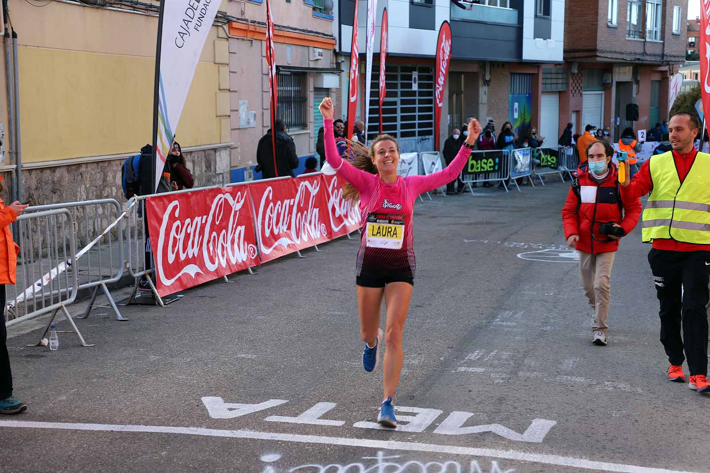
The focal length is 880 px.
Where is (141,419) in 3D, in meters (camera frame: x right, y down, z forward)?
(-1.34, 1.15, 5.50)

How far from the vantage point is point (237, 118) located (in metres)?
19.2

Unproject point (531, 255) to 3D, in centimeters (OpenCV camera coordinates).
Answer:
(258, 28, 1280)

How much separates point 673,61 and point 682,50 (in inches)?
61.5

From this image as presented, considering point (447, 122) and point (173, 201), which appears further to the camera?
point (447, 122)

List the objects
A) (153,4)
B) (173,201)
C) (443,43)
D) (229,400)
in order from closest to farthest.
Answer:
(229,400) < (173,201) < (153,4) < (443,43)

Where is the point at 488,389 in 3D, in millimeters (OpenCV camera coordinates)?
(935, 1076, 6145)

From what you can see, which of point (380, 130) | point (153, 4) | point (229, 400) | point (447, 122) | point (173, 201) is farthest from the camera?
point (447, 122)

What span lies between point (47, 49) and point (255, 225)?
4203mm

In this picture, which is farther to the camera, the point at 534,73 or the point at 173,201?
the point at 534,73

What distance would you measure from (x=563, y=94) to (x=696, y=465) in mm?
32479

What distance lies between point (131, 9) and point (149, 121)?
193 centimetres

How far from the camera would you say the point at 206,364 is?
6.91m

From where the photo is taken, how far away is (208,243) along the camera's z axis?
1045cm

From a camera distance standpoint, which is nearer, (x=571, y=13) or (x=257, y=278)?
(x=257, y=278)

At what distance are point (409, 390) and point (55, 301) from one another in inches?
133

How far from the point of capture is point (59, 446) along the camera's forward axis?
5004 mm

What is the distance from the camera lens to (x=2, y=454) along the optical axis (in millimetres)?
4879

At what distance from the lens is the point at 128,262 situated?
9016mm

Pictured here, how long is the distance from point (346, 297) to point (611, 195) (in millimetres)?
3357

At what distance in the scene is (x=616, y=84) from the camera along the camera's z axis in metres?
39.8

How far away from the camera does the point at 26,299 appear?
712cm

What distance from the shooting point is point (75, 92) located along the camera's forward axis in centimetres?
1344
